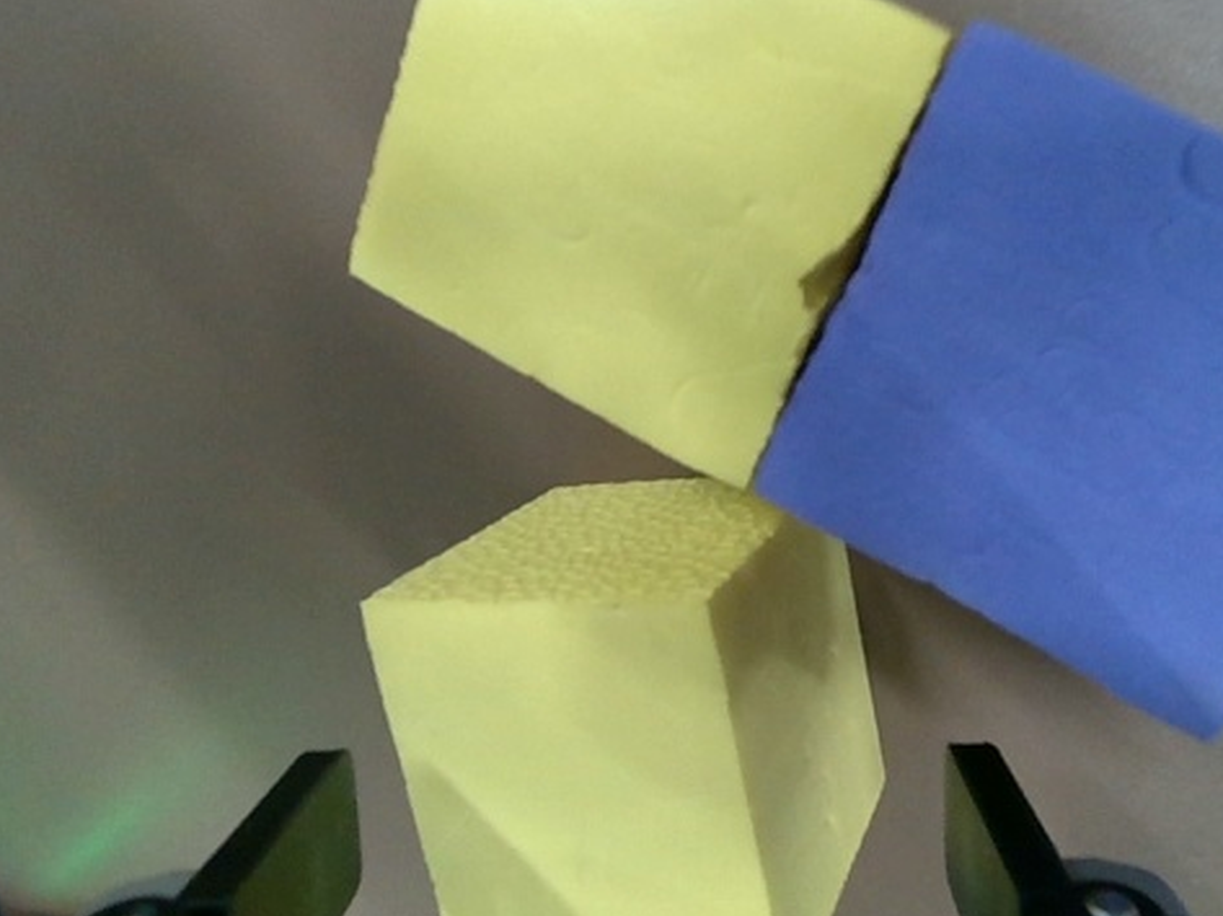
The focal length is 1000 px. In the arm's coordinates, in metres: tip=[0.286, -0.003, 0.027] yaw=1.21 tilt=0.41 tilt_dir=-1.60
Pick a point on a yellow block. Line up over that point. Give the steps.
Yellow block: pixel (624, 679)
Going straight down, the gripper lands at: (654, 761)
Offset right in the picture ≈ 0.009 m (measured parallel to the ground, though from here the point appears left of the landing spot)
Offset up in the picture ≈ 0.031 m
Picture right, in the arm's axes = (cos(yaw), sin(yaw)) = (cos(1.21), sin(1.21)) = (0.353, 0.936)
Picture up, in the arm's axes = (-sin(yaw), cos(yaw)) = (-0.936, 0.353)
Move = offset right × picture right + offset up × picture up = 0.009 × (0.353, 0.936) + 0.031 × (-0.936, 0.353) = (-0.026, 0.019) m
Target = tip + move = (0.286, -0.003) + (-0.026, 0.019) = (0.260, 0.016) m
Distance to move = √((-0.026)² + 0.019²) = 0.032 m
Lined up to begin with (within 0.02 m)? 0.032 ≥ 0.02, so no
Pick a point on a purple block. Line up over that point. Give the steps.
Purple block: pixel (1131, 368)
Going straight down, the gripper lands at: (654, 761)
Offset right in the picture ≈ 0.066 m
Offset up in the picture ≈ 0.076 m
Picture right, in the arm's axes = (cos(yaw), sin(yaw)) = (cos(1.21), sin(1.21)) = (0.353, 0.936)
Picture up, in the arm's axes = (-sin(yaw), cos(yaw)) = (-0.936, 0.353)
Move = offset right × picture right + offset up × picture up = 0.066 × (0.353, 0.936) + 0.076 × (-0.936, 0.353) = (-0.048, 0.089) m
Target = tip + move = (0.286, -0.003) + (-0.048, 0.089) = (0.238, 0.086) m
Distance to move = √((-0.048)² + 0.089²) = 0.101 m
Lined up to begin with (within 0.02 m)? 0.101 ≥ 0.02, so no
